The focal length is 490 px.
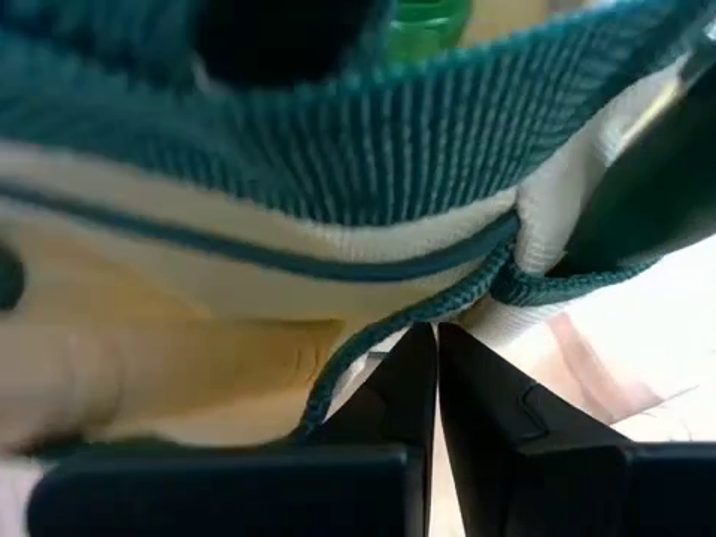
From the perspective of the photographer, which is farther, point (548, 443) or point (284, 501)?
point (548, 443)

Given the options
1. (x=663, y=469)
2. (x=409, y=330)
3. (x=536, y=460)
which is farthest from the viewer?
(x=409, y=330)

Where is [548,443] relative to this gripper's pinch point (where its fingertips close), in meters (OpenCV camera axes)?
(0.003, 0.003, -0.052)

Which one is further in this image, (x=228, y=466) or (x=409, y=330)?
(x=409, y=330)

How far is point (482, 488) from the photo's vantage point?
70 millimetres

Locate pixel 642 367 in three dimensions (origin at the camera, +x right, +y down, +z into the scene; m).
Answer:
(0.103, 0.036, 0.166)

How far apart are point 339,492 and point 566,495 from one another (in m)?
0.023

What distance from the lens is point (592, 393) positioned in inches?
6.35

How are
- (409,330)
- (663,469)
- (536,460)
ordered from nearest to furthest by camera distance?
(663,469)
(536,460)
(409,330)

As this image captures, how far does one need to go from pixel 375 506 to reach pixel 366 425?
1.14 inches

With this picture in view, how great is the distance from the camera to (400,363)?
8.2 cm

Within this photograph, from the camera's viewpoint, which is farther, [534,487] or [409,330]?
[409,330]

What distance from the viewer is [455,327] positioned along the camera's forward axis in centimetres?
9.9

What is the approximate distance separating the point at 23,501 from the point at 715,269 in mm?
251

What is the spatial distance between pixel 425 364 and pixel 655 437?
0.100 m

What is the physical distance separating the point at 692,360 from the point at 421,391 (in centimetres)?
15.0

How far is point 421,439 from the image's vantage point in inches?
2.37

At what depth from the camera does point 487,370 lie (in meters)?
0.078

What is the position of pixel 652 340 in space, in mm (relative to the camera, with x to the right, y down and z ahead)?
(110, 27, 170)

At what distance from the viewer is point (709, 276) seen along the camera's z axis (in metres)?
0.183

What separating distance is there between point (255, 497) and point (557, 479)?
29mm

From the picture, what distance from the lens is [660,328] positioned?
0.567 ft

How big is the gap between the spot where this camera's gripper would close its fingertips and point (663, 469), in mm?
76

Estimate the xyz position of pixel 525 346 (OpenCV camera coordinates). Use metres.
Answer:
(0.060, 0.028, 0.167)

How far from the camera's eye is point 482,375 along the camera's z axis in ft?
0.250
